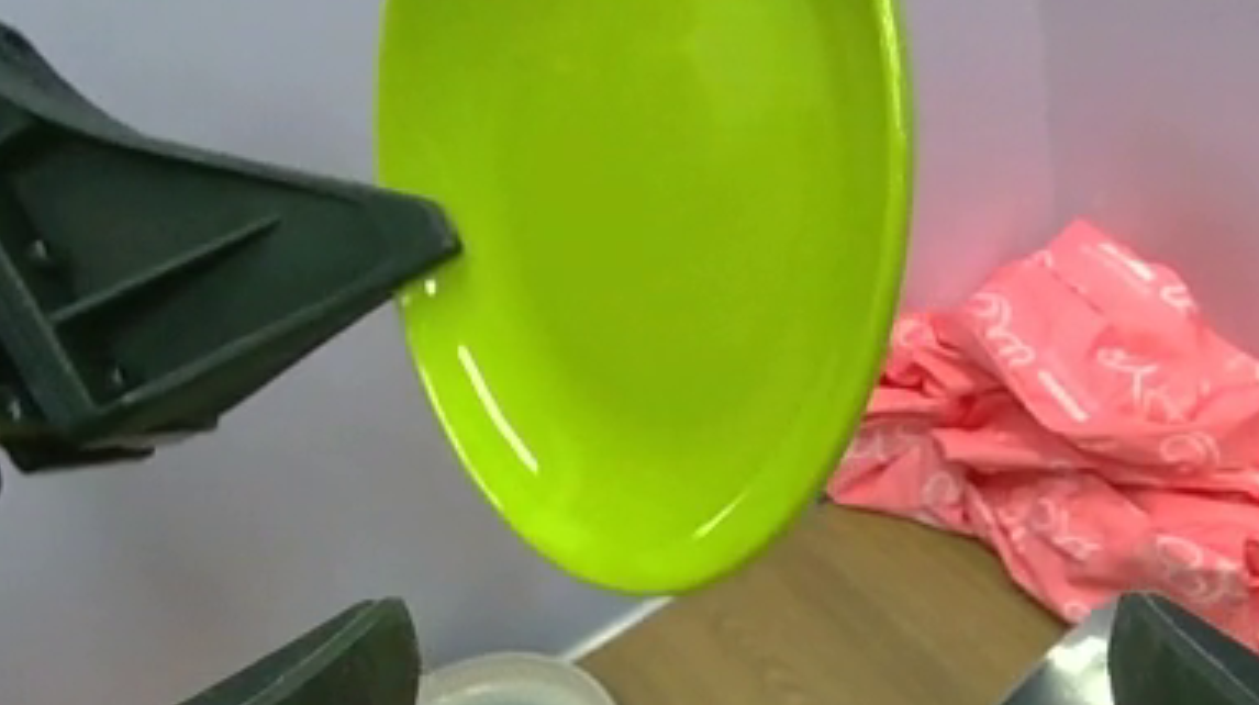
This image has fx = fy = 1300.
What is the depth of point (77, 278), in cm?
26.7
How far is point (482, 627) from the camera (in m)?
0.81
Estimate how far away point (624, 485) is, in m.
0.25
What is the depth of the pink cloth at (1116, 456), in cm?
73.8
